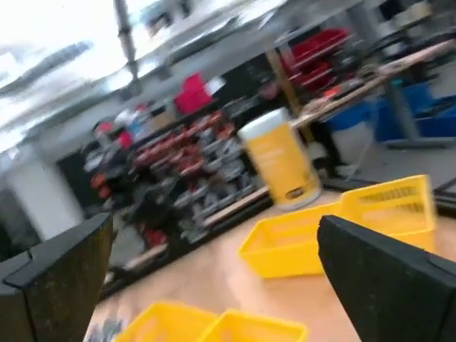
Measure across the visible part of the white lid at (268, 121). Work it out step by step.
Physical span ≈ 11.8 cm
Edge pixels: (240, 136), (288, 112)
Apparent span = √((288 - 240)² + (136 - 112)²) = 54 px
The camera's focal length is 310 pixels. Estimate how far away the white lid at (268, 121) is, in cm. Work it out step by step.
Distance = focal length · physical span / apparent span = 310 · 11.8 / 54 = 67.7 cm
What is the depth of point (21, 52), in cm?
376.9
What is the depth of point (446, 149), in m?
2.337
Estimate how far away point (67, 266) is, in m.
0.074
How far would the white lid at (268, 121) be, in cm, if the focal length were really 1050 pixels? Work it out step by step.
Distance = focal length · physical span / apparent span = 1050 · 11.8 / 54 = 229.4 cm
